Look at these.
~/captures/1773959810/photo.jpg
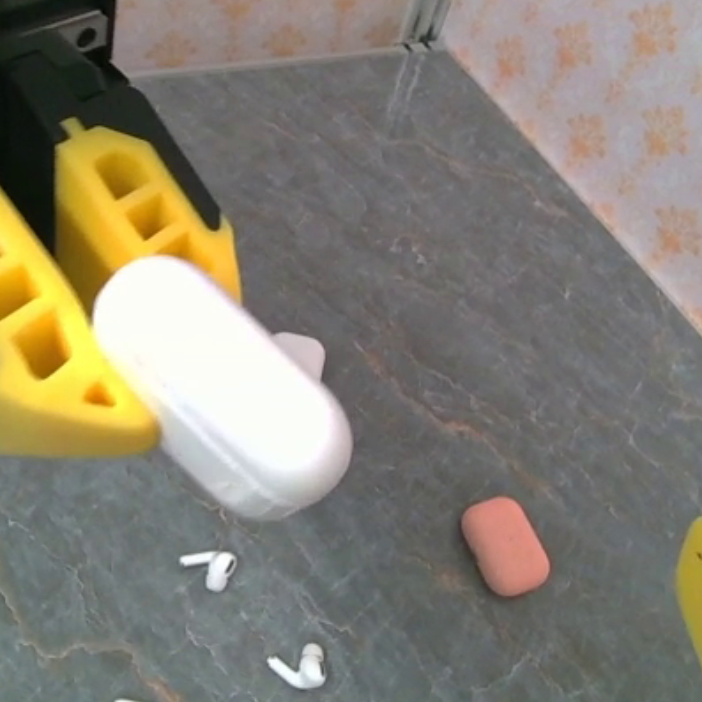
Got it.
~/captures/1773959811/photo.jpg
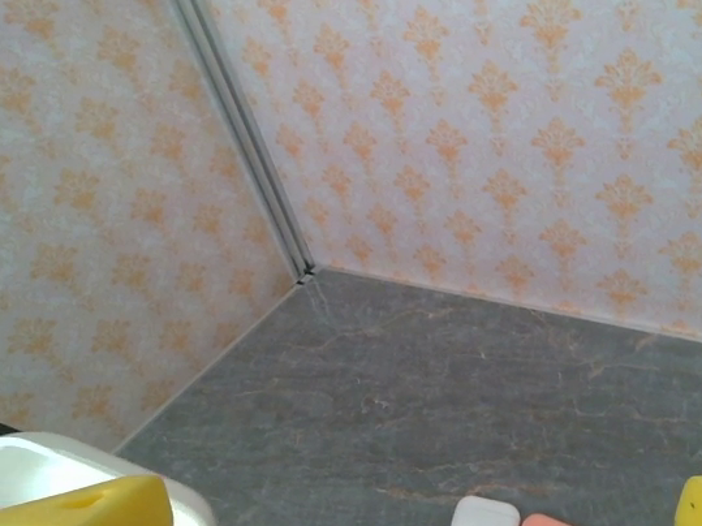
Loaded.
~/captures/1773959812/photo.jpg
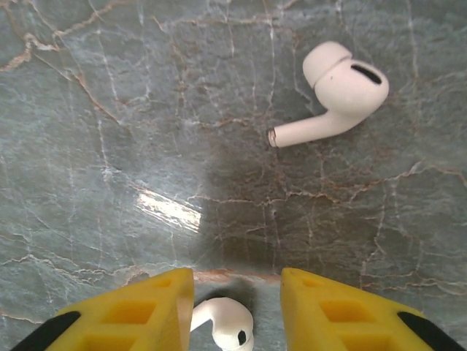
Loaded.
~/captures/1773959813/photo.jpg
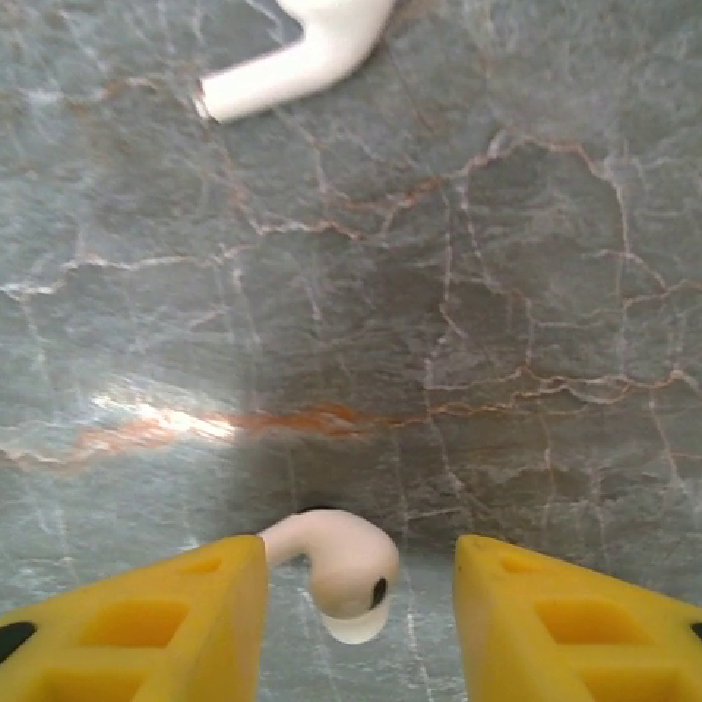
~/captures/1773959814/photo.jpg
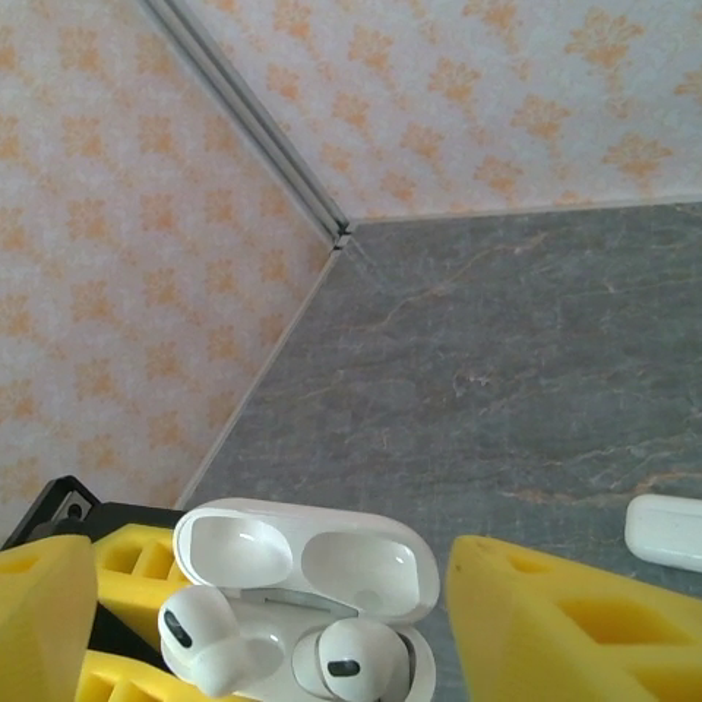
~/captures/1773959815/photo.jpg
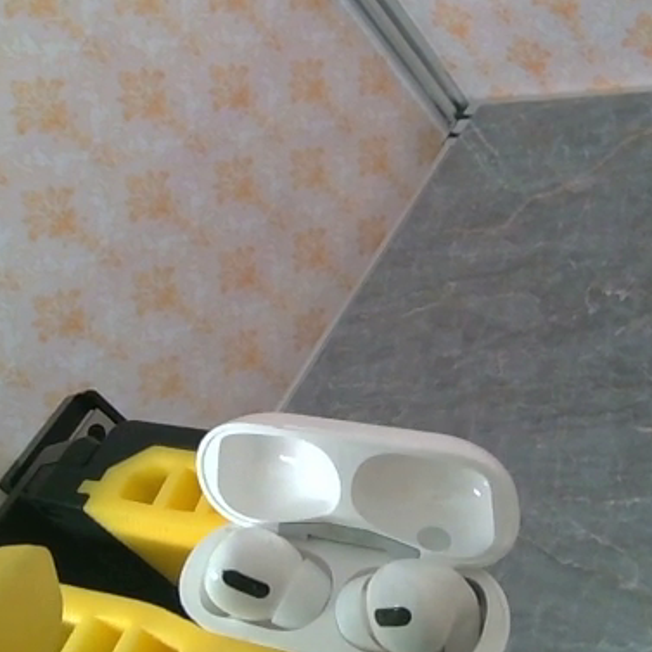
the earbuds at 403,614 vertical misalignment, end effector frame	1.6 cm down
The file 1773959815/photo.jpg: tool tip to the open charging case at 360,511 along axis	2.3 cm
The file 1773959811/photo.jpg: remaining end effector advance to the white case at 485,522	25.5 cm
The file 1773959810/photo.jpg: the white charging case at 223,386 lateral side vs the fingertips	left
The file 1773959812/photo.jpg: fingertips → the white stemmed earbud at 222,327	1.8 cm
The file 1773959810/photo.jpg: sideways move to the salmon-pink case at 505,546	10.9 cm to the right
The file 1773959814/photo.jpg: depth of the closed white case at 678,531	35.7 cm
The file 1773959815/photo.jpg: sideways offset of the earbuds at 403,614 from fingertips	0.6 cm to the right
